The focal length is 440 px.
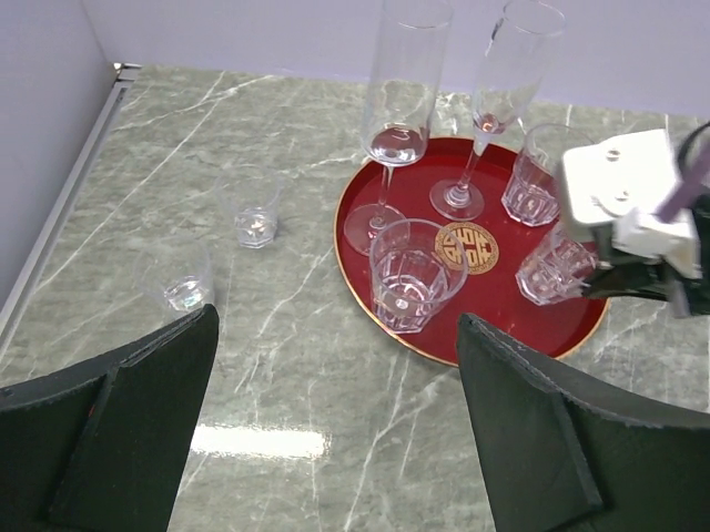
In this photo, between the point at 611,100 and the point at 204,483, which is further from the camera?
the point at 611,100

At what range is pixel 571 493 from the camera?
0.070 metres

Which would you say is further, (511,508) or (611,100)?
(611,100)

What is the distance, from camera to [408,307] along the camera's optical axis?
377mm

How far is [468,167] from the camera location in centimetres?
47.3

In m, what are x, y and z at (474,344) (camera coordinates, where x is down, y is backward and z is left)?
(0.022, -0.127, -0.035)

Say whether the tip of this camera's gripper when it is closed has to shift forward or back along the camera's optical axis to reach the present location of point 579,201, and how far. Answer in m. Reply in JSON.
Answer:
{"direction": "forward", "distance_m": 0.046}

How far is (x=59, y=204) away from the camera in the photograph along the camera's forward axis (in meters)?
0.499

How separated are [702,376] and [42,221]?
72.8cm

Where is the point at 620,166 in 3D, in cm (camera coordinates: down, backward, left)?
(-4.5, -19.1, -11.9)

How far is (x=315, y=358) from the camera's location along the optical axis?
411 millimetres

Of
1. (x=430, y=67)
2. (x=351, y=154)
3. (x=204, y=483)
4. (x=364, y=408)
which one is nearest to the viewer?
(x=430, y=67)

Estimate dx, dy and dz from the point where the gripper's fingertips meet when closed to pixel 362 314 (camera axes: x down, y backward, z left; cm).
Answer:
(2.8, -28.9, -1.5)

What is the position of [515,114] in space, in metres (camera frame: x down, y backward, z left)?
(-0.142, -0.397, -0.149)

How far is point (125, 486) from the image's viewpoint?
0.092 meters

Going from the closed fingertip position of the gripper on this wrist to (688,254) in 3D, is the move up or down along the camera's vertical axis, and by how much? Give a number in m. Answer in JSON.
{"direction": "up", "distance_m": 0.024}

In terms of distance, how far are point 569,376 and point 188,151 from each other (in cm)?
53.5

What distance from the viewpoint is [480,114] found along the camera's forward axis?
406mm

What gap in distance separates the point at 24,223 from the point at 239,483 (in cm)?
36.5

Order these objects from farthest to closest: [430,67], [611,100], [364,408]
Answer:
[611,100], [364,408], [430,67]

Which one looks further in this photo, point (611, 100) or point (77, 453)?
point (611, 100)

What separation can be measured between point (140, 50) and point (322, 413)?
0.562m

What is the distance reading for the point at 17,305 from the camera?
430 mm

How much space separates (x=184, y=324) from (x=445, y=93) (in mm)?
600

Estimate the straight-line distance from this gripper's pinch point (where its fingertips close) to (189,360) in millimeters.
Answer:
49

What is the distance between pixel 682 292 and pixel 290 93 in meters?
0.529

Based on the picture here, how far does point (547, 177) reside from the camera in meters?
0.451
